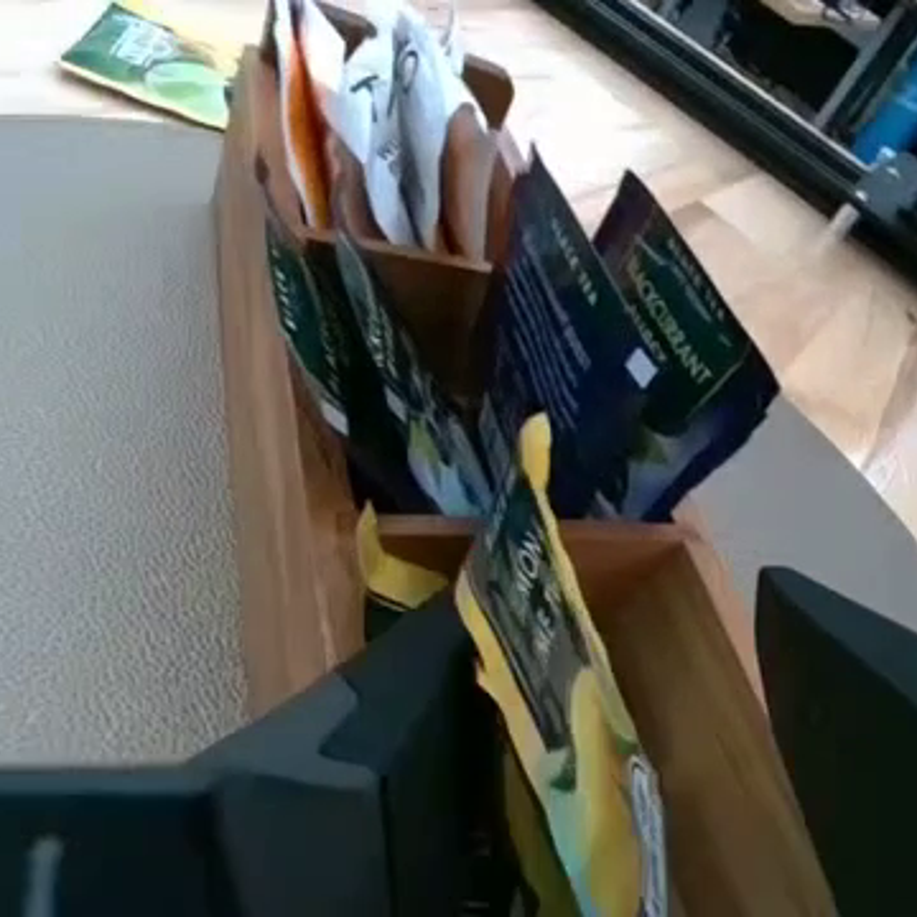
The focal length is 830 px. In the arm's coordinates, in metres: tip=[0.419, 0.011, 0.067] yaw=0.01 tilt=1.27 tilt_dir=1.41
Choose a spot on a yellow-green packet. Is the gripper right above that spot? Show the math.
Yellow-green packet: pixel (556, 648)
Spot straight below the gripper: (429, 834)
Gap right in the image ≈ -0.015 m, after correcting for the viewing angle (in raw pixels, the point is right of the landing spot)
Gap up in the image ≈ -0.016 m, after correcting for the viewing angle (in raw pixels, the point is above the landing spot)
Image right, in the arm's axes = (cos(yaw), sin(yaw)) = (cos(0.01), sin(0.01)) = (1.000, 0.010)
Image up, in the arm's axes = (-sin(yaw), cos(yaw)) = (-0.010, 1.000)
Move = gap right · image right + gap up · image up = -0.015 · (1.000, 0.010) + (-0.016) · (-0.010, 1.000) = (-0.015, -0.016) m
Goal = tip + move = (0.419, 0.011) + (-0.015, -0.016) = (0.404, -0.005) m
Length of the move = √((-0.015)² + (-0.016)²) = 0.022 m
Lined up (within 0.02 m)? 0.022 ≥ 0.02, so no
